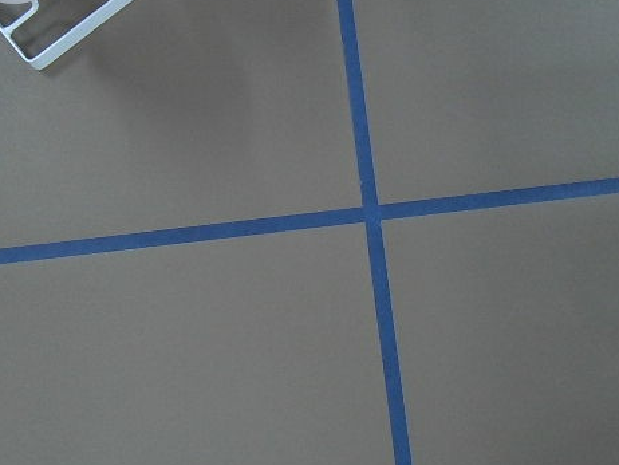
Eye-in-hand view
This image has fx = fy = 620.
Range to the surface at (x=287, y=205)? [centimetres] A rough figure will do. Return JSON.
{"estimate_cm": 40}
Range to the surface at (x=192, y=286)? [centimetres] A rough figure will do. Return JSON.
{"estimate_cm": 39}
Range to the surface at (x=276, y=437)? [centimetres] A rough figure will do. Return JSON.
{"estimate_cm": 38}
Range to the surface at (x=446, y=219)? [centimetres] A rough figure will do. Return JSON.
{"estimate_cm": 40}
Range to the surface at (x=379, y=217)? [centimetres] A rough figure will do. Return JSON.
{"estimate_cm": 40}
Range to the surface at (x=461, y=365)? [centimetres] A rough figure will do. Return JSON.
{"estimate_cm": 39}
